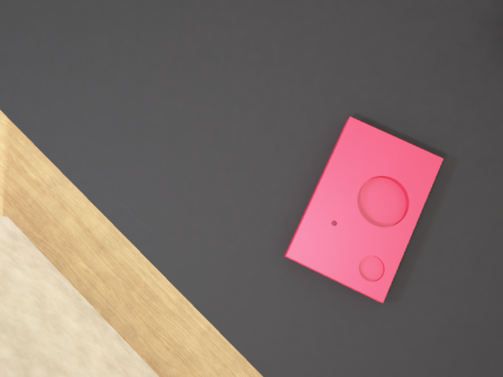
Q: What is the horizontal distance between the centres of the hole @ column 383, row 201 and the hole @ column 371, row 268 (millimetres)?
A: 54
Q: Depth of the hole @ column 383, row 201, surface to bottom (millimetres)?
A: 7
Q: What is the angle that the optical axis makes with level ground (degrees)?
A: 81
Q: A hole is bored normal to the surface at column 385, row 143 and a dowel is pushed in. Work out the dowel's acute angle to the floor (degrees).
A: 90
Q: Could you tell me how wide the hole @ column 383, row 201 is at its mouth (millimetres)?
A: 42
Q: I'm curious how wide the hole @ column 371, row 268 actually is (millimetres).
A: 20
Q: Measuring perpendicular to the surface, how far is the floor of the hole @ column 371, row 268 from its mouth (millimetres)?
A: 4
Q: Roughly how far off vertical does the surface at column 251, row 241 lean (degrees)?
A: 90
